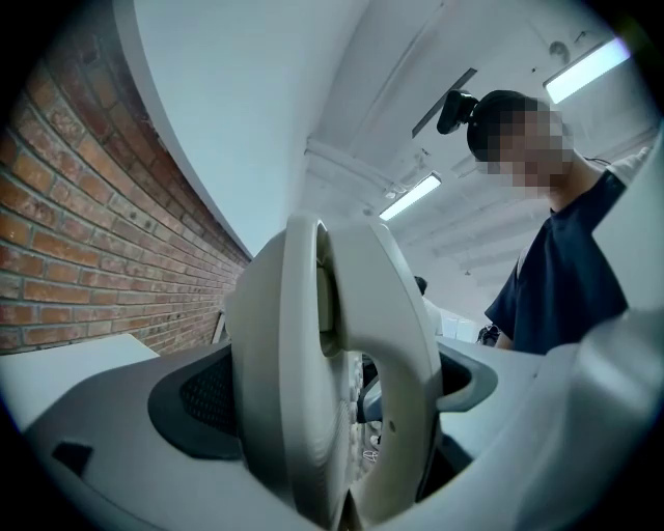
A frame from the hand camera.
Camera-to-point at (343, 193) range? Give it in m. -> ~2.56 m
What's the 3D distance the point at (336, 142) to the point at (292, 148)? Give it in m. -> ~0.97 m
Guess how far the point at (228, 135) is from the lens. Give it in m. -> ~0.43 m
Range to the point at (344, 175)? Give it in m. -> ~2.15 m
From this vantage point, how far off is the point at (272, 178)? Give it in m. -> ~1.14 m
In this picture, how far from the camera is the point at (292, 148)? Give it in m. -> ~1.20 m
